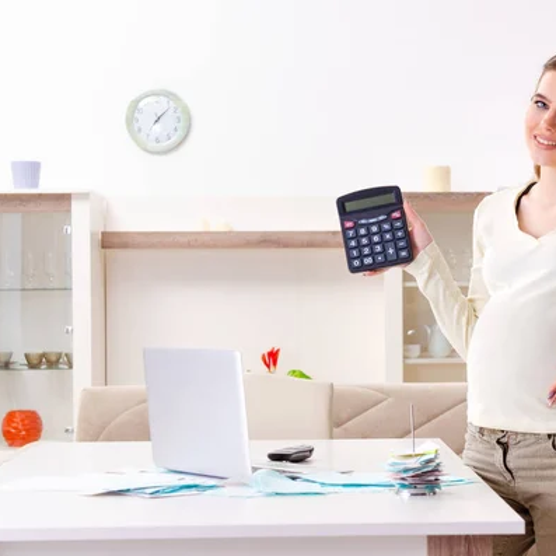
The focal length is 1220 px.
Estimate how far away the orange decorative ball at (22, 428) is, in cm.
480.5
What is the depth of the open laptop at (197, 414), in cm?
194.5
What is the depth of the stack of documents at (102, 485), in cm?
193.1
